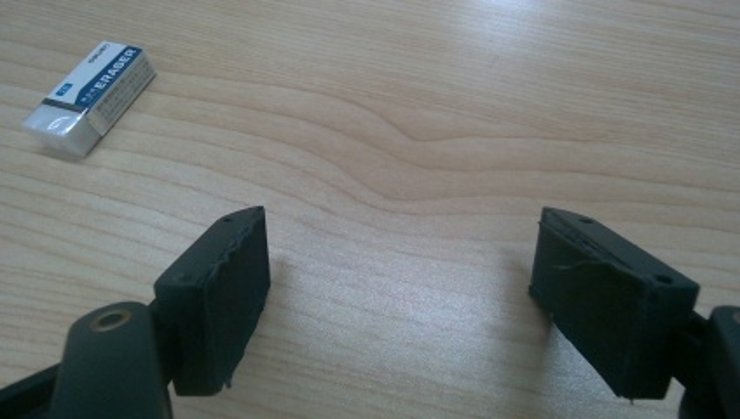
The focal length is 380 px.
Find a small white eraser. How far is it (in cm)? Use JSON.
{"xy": [82, 107], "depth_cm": 12.2}
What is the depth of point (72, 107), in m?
0.122
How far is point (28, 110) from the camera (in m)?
0.135
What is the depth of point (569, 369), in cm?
9.5
